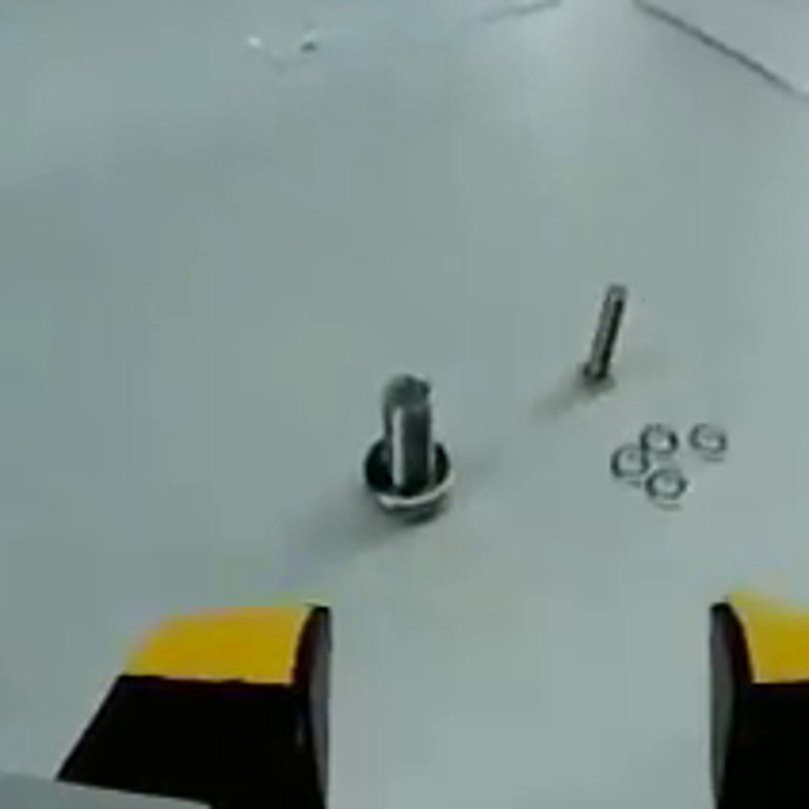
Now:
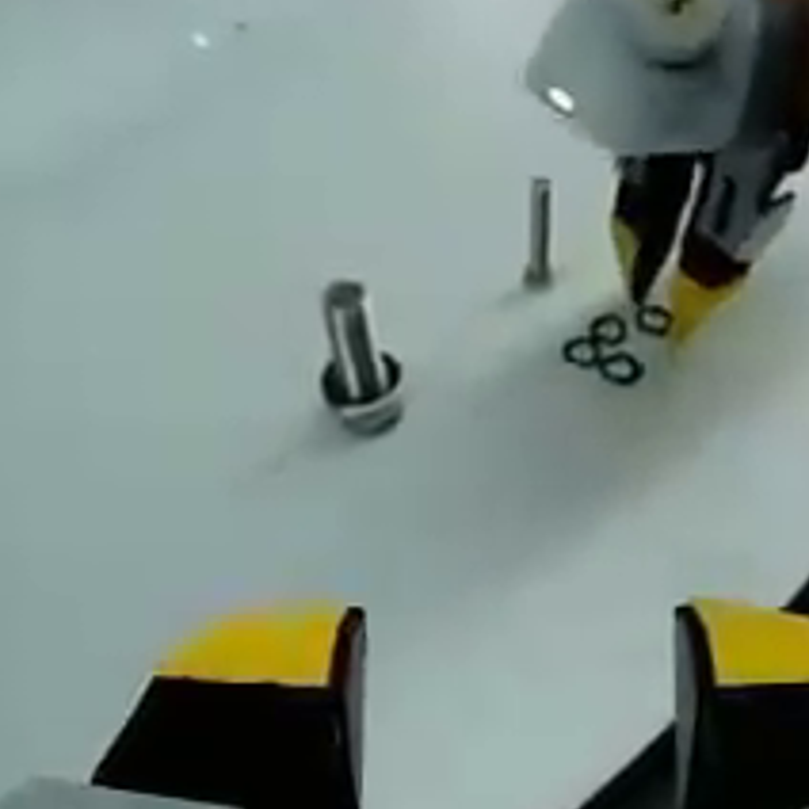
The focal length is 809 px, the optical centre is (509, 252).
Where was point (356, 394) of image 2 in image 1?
[401, 483]
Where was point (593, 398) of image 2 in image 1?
[637, 513]
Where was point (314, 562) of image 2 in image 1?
[339, 652]
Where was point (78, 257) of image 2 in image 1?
[116, 277]
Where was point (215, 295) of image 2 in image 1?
[259, 346]
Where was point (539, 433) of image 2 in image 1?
[579, 546]
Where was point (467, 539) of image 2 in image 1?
[496, 649]
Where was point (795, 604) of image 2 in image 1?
hidden
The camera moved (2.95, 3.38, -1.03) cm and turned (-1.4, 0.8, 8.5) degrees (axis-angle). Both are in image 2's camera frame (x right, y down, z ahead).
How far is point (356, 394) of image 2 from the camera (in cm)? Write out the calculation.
Match in image 1: (401, 483)
Lens distortion: too large to triangulate
Depth by eye ≈ 32.9 cm
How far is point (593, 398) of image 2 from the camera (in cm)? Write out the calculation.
Match in image 1: (637, 513)
Lens distortion: too large to triangulate
Depth by eye ≈ 35.1 cm
